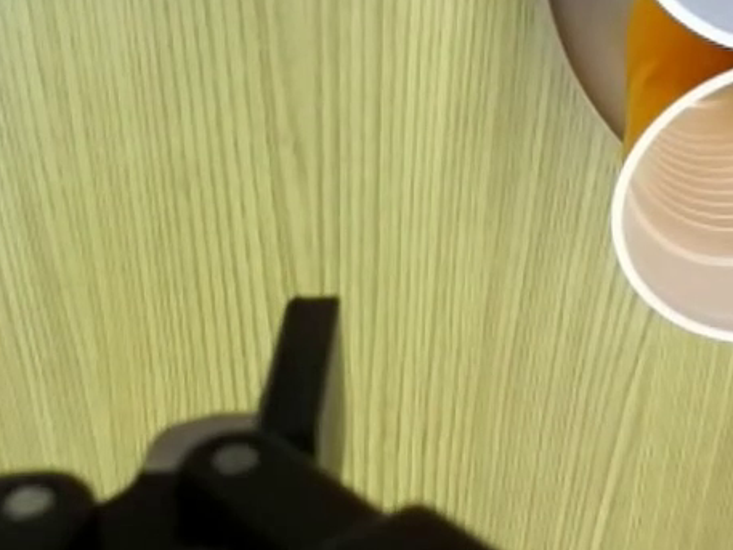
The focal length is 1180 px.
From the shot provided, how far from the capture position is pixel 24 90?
1.479ft

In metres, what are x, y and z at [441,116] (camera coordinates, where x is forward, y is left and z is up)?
(0.438, -0.029, 0.060)

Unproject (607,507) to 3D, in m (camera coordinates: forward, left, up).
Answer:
(0.545, -0.112, -0.108)

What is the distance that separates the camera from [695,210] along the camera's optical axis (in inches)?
14.61

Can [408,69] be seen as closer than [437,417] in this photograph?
Yes

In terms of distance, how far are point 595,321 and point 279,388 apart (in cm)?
36.8

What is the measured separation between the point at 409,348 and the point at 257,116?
123mm

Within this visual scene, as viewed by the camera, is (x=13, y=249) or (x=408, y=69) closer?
(x=408, y=69)

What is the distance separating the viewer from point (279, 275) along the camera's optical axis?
19.18 inches

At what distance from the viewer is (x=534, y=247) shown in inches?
18.40

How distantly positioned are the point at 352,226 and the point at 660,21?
160mm

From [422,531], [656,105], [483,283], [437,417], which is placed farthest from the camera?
[437,417]

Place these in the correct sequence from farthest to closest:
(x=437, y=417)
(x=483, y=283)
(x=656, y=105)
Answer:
(x=437, y=417), (x=483, y=283), (x=656, y=105)

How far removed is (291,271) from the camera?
1.592ft

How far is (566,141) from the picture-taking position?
438 millimetres

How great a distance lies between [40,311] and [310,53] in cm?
17.3

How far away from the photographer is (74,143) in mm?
461

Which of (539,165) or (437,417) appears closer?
(539,165)

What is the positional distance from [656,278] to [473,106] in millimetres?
128

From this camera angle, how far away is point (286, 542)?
103mm

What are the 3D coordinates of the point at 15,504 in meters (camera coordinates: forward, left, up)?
(0.109, 0.031, -0.021)

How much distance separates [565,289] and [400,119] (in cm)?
10.1

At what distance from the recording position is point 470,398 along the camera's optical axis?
20.31 inches
